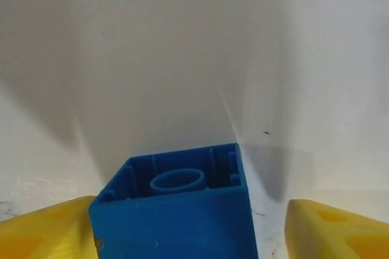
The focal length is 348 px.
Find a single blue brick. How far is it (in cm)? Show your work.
Pixel: (170, 234)
Opposite edges: (95, 238), (250, 216)
Size in pixels = √((250 - 95)² + (238 - 216)²) = 157 px
Real size ≈ 3.1 cm
Depth = focal length × real size / size in pixels = 348 × 3.1 / 157 = 6.9 cm
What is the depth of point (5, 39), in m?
0.098
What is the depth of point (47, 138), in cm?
10.0
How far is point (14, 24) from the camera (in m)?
0.097
